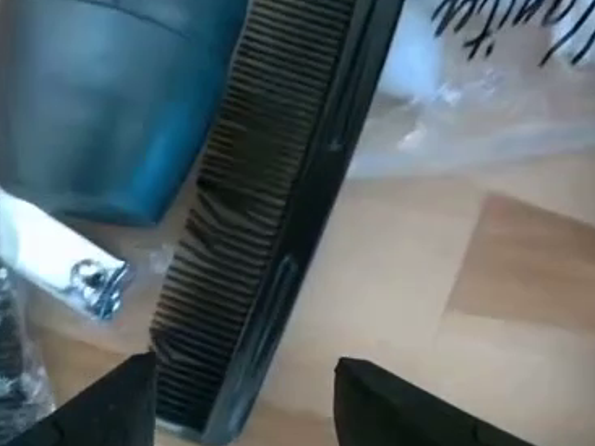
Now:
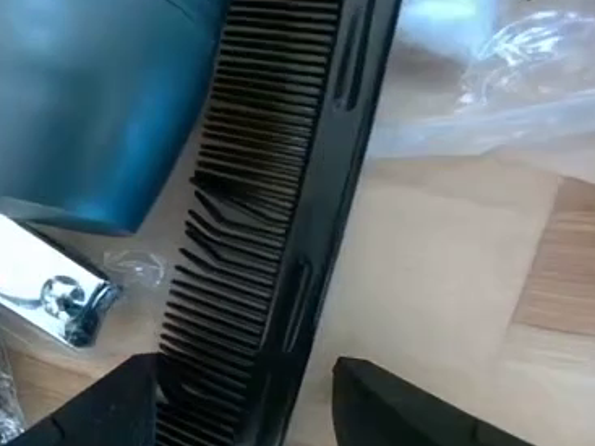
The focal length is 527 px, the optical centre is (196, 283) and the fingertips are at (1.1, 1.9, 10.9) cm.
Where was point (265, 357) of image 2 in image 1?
[247, 332]
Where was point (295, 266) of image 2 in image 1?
[281, 258]
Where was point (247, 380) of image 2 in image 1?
[230, 349]
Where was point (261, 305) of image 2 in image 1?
[249, 291]
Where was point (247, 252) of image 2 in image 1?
[238, 248]
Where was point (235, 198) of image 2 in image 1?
[233, 203]
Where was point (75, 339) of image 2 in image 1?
[96, 311]
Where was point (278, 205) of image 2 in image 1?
[268, 211]
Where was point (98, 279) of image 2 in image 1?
[118, 262]
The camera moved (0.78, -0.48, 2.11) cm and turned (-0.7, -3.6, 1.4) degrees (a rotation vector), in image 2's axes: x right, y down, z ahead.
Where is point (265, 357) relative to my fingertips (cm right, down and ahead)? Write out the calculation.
Match in image 1: (247, 332)
Lens distortion: small
With the camera's turn undone = (247, 332) rotated by (0.7, 3.6, -1.4) degrees = (282, 324)
Disparity in y = 324 - 357 = -33 px
Pixels from centre = 324 - 283 = 41 px
Depth = (focal length * move down - pixels from centre * move ahead) / disparity = (527 * (-0.48) - 41 * 2.11) / (-33) = (-252.96 - 86.51) / (-33) = -339.47 / (-33) = 10.3 cm
Right of the camera = (x - centre x) * depth / focal length = (265 - 196) * 10.3 / 527 = 1.3 cm
Down from the camera = (y - centre y) * depth / focal length = (357 - 283) * 10.3 / 527 = 1.4 cm
From the fingertips = (right, down, depth) - fingertips = (1.3, 1.4, 10.3) - (1.1, 1.9, 10.9) = (0.2, -0.5, -0.6) cm
Between the fingers? yes
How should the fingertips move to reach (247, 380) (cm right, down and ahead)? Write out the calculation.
Match in image 1: (230, 349)
Lens distortion: small
With the camera's turn undone = (230, 349) rotated by (0.7, 3.6, -1.4) degrees = (265, 342)
Disparity in y = 342 - 380 = -38 px
Pixels from centre = 342 - 283 = 59 px
Depth = (focal length * move down - pixels from centre * move ahead) / disparity = (527 * (-0.48) - 59 * 2.11) / (-38) = (-252.96 - 124.49) / (-38) = -377.45 / (-38) = 9.9 cm
Right of the camera = (x - centre x) * depth / focal length = (247 - 196) * 9.9 / 527 = 1.0 cm
Down from the camera = (y - centre y) * depth / focal length = (380 - 283) * 9.9 / 527 = 1.8 cm
From the fingertips = (right, down, depth) - fingertips = (1.0, 1.8, 9.9) - (1.1, 1.9, 10.9) = (-0.1, -0.1, -1.0) cm
Between the fingers? yes
